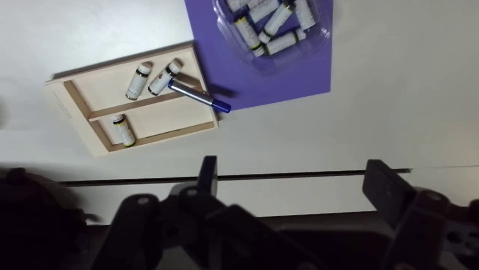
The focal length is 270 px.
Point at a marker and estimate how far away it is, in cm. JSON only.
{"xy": [177, 86], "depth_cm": 51.8}
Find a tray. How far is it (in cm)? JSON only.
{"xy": [165, 117], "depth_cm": 59.4}
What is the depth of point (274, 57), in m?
0.525
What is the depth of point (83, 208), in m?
0.732
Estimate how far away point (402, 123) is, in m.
0.674
